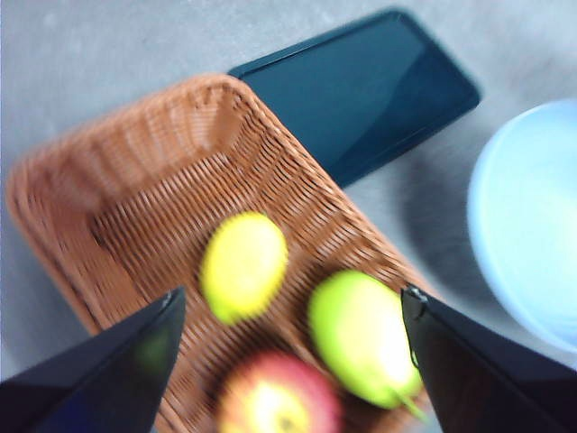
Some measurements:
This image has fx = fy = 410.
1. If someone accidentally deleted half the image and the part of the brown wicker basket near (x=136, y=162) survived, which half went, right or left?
right
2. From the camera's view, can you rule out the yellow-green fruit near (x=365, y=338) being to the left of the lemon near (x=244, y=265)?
yes
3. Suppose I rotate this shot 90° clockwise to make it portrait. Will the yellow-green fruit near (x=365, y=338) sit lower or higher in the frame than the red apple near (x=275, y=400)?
lower
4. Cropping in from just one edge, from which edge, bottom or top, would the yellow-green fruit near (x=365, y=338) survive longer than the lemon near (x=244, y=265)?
top
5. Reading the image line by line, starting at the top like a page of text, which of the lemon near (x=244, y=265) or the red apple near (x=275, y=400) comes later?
the red apple
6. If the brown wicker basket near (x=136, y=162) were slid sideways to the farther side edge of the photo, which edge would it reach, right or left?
right
